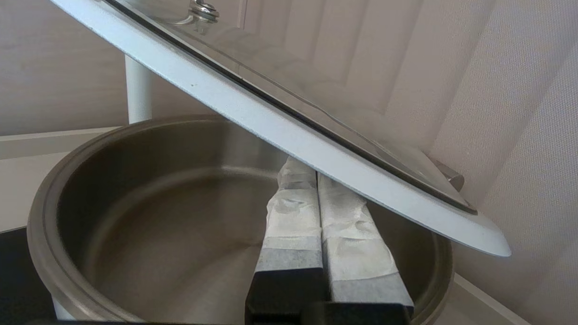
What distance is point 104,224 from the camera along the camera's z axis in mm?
299

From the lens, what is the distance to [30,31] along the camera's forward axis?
1.441 feet

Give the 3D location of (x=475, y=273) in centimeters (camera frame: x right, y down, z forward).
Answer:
(21.4, 12.7, 34.3)

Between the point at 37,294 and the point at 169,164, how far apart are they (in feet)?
0.578

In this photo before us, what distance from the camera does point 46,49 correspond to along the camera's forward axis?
1.500ft

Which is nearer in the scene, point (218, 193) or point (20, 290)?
point (20, 290)

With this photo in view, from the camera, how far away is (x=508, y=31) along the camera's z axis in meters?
0.293

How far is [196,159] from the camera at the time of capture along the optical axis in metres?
0.396

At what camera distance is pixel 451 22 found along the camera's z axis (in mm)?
333

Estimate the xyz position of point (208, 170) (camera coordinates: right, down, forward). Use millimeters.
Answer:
(-107, 10, 405)

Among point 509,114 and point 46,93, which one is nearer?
point 509,114

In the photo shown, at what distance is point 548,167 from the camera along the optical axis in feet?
0.925

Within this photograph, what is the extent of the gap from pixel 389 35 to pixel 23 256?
472mm

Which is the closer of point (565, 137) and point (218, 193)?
point (565, 137)

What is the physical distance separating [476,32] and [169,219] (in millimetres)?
391

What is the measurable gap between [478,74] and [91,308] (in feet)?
1.251

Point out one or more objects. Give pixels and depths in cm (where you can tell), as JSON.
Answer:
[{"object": "tilted lid", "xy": [279, 122]}, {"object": "pot", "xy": [142, 221], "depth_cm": 33.1}]

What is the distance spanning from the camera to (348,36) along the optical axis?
436 mm
